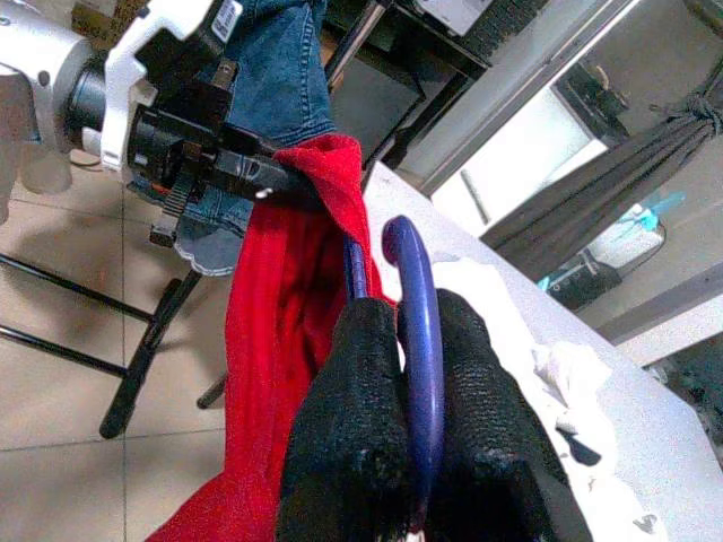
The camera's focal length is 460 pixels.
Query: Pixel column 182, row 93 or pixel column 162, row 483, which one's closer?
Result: pixel column 182, row 93
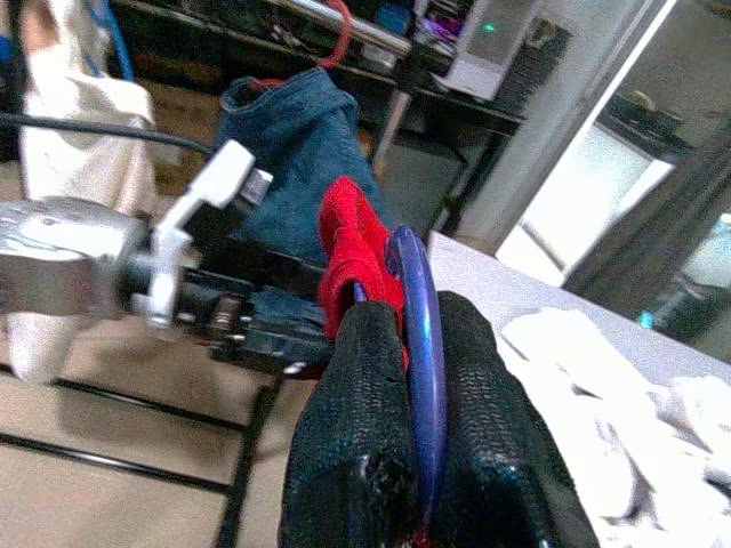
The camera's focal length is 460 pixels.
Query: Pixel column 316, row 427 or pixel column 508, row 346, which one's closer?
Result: pixel column 316, row 427
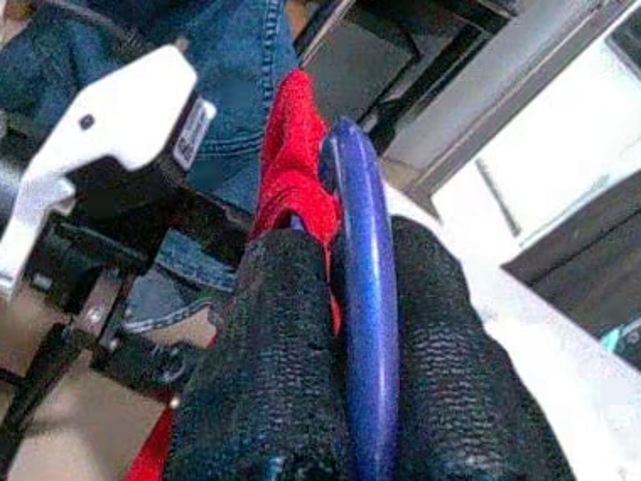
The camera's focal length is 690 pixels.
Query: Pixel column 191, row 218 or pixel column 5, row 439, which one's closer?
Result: pixel column 191, row 218
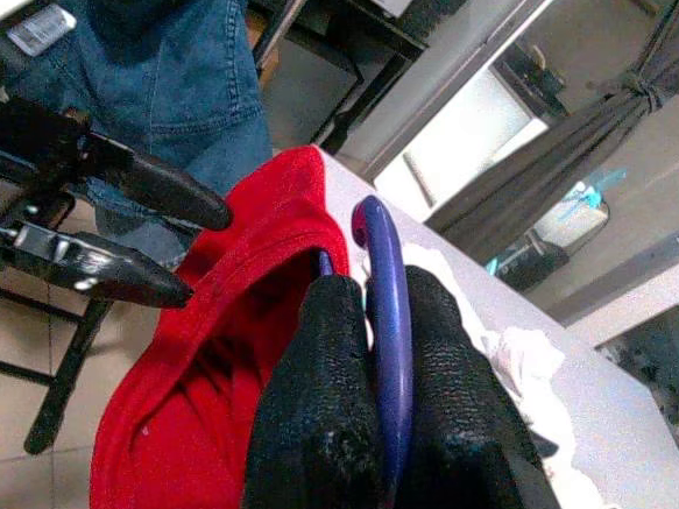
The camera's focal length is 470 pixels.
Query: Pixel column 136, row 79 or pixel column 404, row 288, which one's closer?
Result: pixel column 404, row 288
